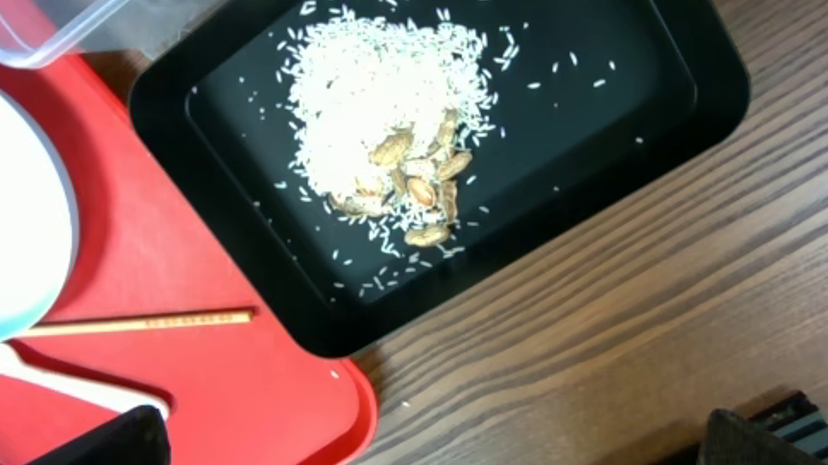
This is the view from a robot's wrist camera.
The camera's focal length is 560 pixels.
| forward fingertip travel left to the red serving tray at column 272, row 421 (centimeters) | 22 |
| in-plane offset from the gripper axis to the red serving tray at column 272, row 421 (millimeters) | 111 to the left, 205 down |
